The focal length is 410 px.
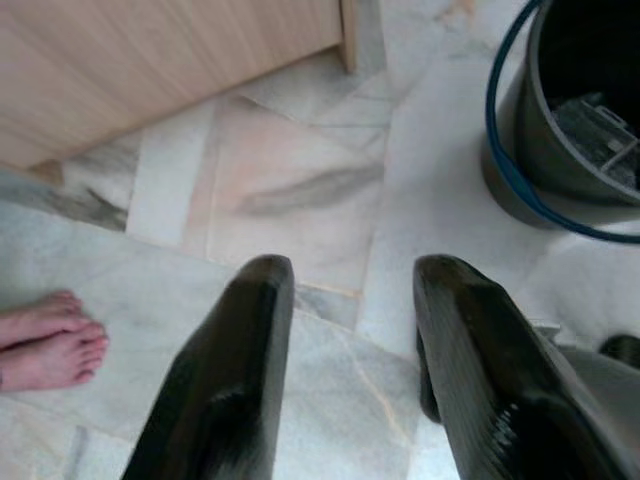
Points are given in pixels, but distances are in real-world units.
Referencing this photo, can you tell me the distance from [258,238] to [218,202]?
0.09 meters

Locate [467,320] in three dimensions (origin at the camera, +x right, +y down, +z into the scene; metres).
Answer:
(0.024, 0.014, 0.068)

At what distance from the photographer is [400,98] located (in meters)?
0.67

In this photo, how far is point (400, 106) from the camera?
0.67 meters

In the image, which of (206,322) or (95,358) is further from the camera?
(95,358)

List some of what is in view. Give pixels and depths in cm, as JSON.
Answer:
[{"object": "bin", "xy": [569, 121], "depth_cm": 59.8}]

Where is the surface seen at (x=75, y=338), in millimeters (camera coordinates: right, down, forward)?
(-407, 169, 665)

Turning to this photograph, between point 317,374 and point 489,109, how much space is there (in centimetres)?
44.0

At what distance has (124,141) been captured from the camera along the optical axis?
0.72m

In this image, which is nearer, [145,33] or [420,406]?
[145,33]

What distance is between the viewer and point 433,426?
0.59 m

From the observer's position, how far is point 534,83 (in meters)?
0.37

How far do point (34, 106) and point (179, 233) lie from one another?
26.8cm

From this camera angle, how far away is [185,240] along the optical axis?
0.68 m

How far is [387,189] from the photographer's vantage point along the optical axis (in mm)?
651

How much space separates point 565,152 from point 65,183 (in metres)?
0.77

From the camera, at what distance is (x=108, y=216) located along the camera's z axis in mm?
708

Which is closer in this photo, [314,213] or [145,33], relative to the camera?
[145,33]
